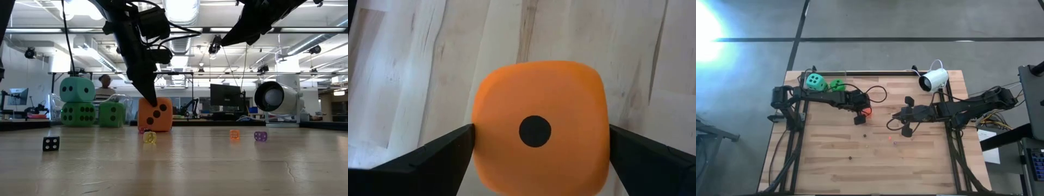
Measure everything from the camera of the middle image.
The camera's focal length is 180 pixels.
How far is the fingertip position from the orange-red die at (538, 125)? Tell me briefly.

roughly 1 cm

